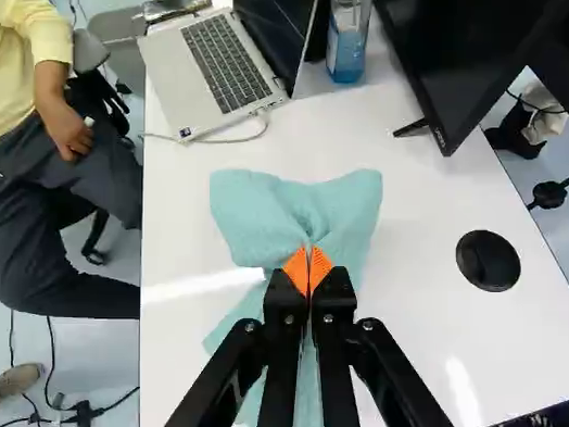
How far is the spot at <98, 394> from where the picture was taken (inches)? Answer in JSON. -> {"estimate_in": 41.9}
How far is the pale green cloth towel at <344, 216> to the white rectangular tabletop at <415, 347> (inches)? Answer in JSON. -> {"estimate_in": 9.6}
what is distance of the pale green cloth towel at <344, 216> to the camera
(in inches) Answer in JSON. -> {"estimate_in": 7.9}
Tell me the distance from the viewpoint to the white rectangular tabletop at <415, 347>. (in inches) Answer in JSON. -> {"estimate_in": 12.7}
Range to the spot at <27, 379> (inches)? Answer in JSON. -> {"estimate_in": 42.2}
